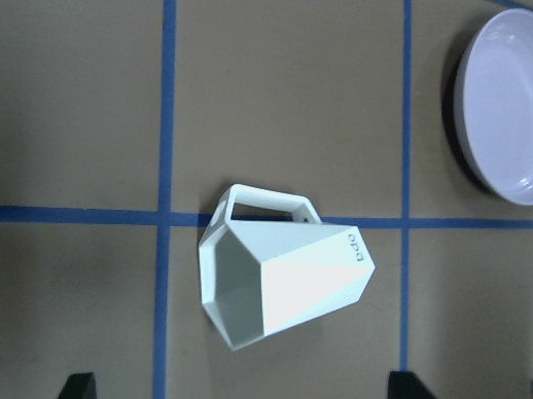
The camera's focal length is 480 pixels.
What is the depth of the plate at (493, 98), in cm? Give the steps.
Real span ≈ 18.7 cm
Edge pixels: (493, 17), (493, 190)
Span in pixels = 190 − 17 = 173 px
Depth = focal length × real span / span in pixels = 480 × 18.7 / 173 = 51.9 cm
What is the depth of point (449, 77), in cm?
53.0
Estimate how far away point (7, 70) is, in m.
0.300
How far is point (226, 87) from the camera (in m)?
0.358
